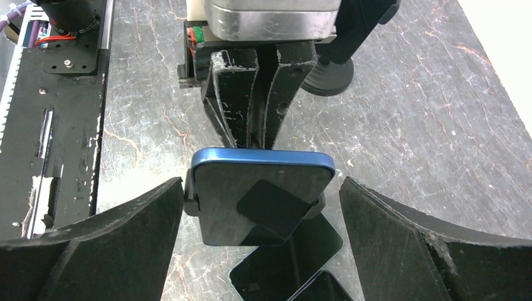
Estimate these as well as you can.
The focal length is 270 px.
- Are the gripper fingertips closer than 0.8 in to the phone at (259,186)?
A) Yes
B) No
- A
